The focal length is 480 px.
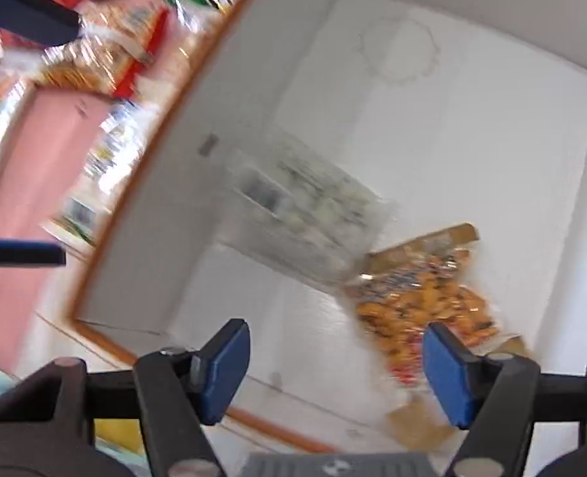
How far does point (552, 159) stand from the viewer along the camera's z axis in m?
0.284

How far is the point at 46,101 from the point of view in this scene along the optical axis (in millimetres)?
333

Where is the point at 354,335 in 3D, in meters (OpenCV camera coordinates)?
(0.034, 0.055, 0.268)

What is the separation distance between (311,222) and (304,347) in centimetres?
7.2

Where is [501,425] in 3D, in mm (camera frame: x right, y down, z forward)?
(32, 30, 67)

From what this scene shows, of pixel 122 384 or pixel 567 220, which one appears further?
pixel 567 220

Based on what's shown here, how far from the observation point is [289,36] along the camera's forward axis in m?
0.274

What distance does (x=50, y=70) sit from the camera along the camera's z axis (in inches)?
12.47

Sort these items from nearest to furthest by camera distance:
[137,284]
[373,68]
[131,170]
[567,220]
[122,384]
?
[122,384]
[131,170]
[137,284]
[567,220]
[373,68]

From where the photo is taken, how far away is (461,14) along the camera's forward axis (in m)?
0.307

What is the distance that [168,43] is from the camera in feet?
1.095

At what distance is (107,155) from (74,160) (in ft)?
0.151

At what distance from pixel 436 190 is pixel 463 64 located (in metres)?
0.095

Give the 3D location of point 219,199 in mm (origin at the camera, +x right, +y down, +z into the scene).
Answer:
(-42, -22, 274)

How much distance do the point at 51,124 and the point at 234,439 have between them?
0.257 meters

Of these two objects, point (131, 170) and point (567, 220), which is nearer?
point (131, 170)

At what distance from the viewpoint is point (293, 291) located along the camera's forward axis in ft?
0.916

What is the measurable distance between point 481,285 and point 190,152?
18.1cm

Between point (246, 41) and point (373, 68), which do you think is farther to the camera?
point (373, 68)

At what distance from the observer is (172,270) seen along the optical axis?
0.834 ft

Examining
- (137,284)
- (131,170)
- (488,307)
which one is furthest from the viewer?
(488,307)

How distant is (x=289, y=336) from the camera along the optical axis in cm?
27.4

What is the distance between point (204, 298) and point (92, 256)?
114 mm
